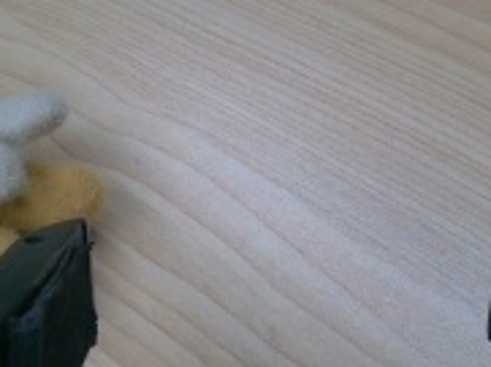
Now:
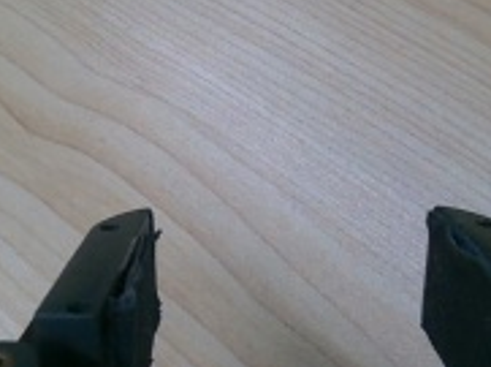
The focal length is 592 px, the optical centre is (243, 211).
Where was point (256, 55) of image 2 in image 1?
[270, 86]
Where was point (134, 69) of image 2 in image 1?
[163, 101]
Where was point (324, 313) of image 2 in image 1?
[339, 299]
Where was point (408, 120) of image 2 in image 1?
[407, 134]
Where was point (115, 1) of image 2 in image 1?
[145, 46]
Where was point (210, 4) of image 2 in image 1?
[228, 45]
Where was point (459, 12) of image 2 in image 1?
[448, 43]
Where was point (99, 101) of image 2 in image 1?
[132, 129]
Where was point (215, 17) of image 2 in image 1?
[234, 56]
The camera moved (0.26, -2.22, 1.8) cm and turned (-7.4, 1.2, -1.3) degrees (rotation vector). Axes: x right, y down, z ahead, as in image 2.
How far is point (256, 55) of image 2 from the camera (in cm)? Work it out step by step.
In image 1: (270, 86)
Lens distortion: small
With the camera's turn undone = (270, 86) rotated by (7.4, -1.2, 1.3) degrees = (262, 4)
Disparity in y = 4 - 55 = -51 px
Pixels from centre = 4 - 211 = -207 px
Depth = (focal length * move down - pixels from centre * move ahead) / disparity = (592 * (-2.22) - (-207) * 1.8) / (-51) = (-1314.24 - (-372.6)) / (-51) = -941.64 / (-51) = 18.5 cm
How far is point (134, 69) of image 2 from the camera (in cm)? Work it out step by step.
In image 1: (163, 101)
Lens distortion: small
With the camera's turn undone = (163, 101) rotated by (7.4, -1.2, 1.3) degrees = (151, 17)
Disparity in y = 17 - 69 = -52 px
Pixels from centre = 17 - 211 = -194 px
Depth = (focal length * move down - pixels from centre * move ahead) / disparity = (592 * (-2.22) - (-194) * 1.8) / (-52) = (-1314.24 - (-349.2)) / (-52) = -965.04 / (-52) = 18.6 cm
